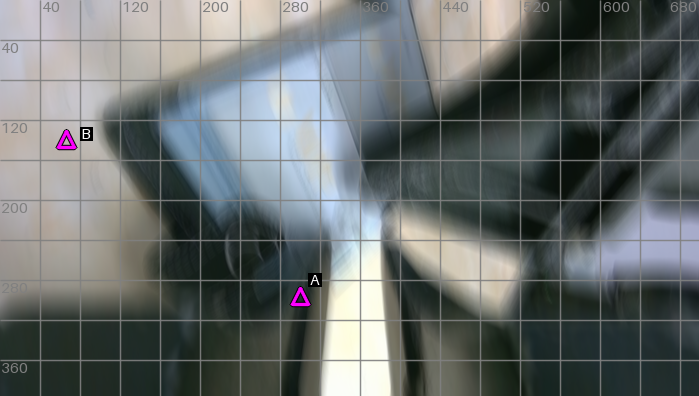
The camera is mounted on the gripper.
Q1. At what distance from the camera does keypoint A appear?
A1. 8.4 centimetres

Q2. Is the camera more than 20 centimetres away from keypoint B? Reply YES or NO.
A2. NO

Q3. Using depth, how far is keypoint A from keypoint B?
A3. 7.7 centimetres

